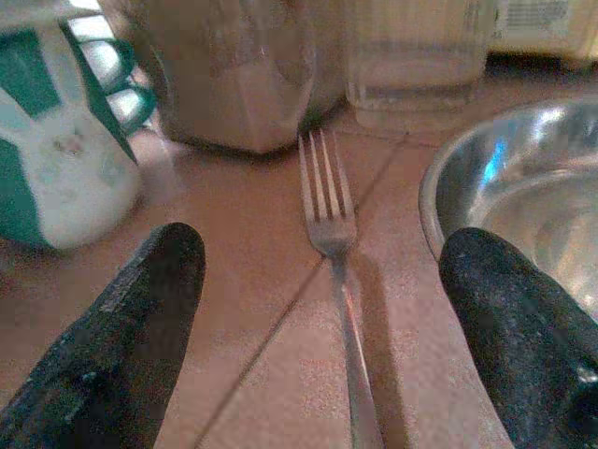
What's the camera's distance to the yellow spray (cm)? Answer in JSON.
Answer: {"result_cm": null}
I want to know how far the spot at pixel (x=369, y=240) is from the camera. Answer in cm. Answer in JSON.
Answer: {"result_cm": 17.2}
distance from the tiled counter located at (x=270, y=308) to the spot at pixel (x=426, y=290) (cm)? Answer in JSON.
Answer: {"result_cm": 6.2}
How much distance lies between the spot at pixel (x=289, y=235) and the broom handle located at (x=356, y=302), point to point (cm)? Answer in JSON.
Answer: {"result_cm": null}
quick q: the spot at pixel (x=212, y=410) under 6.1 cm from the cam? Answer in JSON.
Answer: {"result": false}
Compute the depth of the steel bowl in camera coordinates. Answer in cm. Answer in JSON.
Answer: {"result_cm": 16.3}
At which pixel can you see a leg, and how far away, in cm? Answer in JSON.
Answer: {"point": null, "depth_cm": null}
